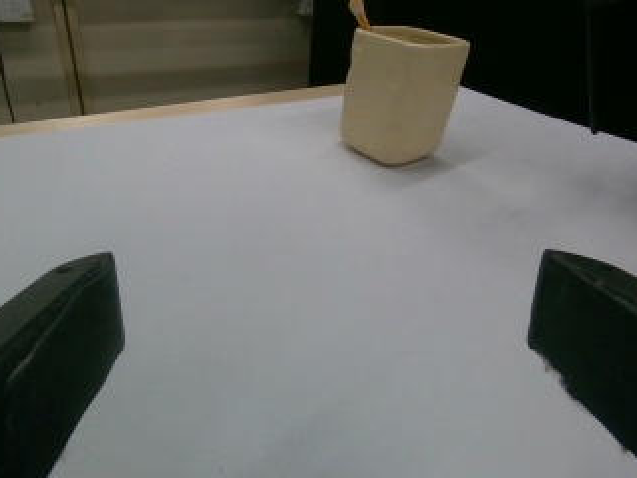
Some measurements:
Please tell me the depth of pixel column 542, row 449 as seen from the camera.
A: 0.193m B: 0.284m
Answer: A
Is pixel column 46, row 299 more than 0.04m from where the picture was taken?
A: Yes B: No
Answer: A
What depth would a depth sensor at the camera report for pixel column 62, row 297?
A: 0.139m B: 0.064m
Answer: B
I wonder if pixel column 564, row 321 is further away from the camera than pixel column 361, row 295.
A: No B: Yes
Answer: A
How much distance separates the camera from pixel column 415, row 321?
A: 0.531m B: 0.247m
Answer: B
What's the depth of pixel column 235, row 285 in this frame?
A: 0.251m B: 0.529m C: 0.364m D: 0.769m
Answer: A
